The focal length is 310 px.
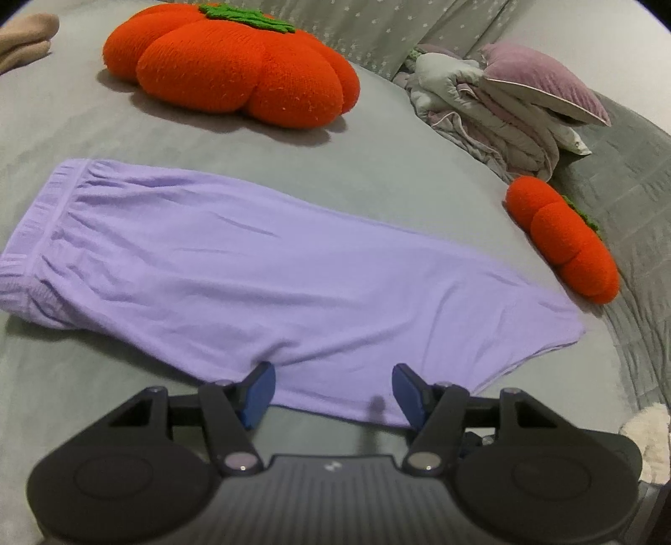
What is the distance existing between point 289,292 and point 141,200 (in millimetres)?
111

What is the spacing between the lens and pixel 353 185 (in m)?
0.32

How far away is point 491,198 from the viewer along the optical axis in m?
0.61

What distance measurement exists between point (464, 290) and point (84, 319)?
0.31 metres

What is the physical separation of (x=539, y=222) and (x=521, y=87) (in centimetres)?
43.8

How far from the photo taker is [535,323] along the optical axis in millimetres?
347

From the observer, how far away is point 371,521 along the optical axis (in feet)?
0.14

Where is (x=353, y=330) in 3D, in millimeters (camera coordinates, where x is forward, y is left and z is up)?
(194, -13, -22)

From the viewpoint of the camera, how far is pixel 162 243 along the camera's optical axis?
0.517 feet

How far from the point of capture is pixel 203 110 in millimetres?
268

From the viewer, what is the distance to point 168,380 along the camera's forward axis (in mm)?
128

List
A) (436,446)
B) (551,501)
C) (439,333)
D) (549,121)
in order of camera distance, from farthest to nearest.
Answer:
(549,121)
(439,333)
(436,446)
(551,501)

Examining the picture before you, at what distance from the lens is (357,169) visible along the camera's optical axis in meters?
0.35

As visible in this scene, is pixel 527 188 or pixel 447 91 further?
pixel 447 91

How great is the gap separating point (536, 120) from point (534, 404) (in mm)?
1027

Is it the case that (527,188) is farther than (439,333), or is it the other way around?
(527,188)

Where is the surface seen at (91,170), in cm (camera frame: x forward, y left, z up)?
(14.5, 15.6, 8.0)
